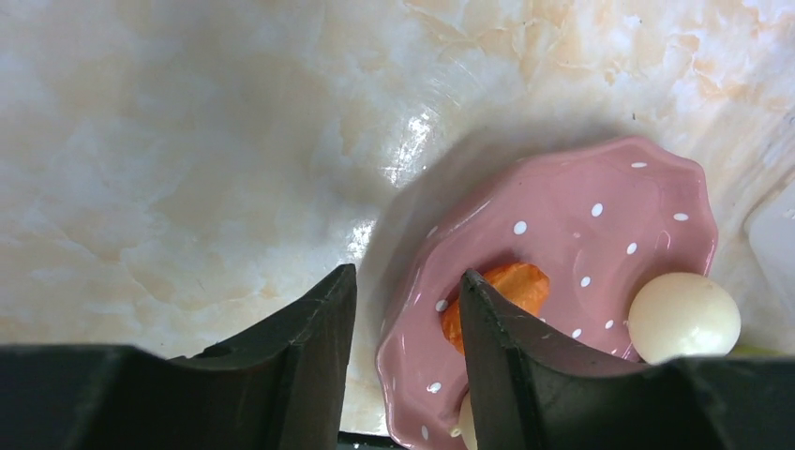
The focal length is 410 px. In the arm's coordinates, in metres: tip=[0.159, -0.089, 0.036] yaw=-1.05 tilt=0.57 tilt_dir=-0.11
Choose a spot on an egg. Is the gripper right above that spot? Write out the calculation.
Egg: pixel (682, 323)
Where the gripper would land: (381, 246)
Gap right in the image ≈ 0.139 m
Gap up in the image ≈ -0.045 m
Image right, in the arm's axes = (cos(yaw), sin(yaw)) = (cos(-1.05), sin(-1.05)) = (0.498, -0.867)
Image up, in the arm's axes = (-sin(yaw), cos(yaw)) = (0.867, 0.498)
Move = gap right * image right + gap up * image up = 0.139 * (0.498, -0.867) + (-0.045) * (0.867, 0.498) = (0.030, -0.143) m
Goal = tip + move = (0.159, -0.089) + (0.030, -0.143) = (0.189, -0.232) m
Distance to move = sqrt(0.030^2 + (-0.143)^2) = 0.146 m
Lined up (within 0.02 m)? 0.146 >= 0.02, so no
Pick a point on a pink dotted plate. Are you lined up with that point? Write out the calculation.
Pink dotted plate: pixel (594, 211)
Where the gripper would land: (381, 246)
Gap right in the image ≈ 0.102 m
Gap up in the image ≈ 0.007 m
Image right, in the arm's axes = (cos(yaw), sin(yaw)) = (cos(-1.05), sin(-1.05)) = (0.498, -0.867)
Image up, in the arm's axes = (-sin(yaw), cos(yaw)) = (0.867, 0.498)
Move = gap right * image right + gap up * image up = 0.102 * (0.498, -0.867) + 0.007 * (0.867, 0.498) = (0.057, -0.085) m
Goal = tip + move = (0.159, -0.089) + (0.057, -0.085) = (0.216, -0.174) m
Distance to move = sqrt(0.057^2 + (-0.085)^2) = 0.102 m
Lined up (within 0.02 m)? 0.102 >= 0.02, so no
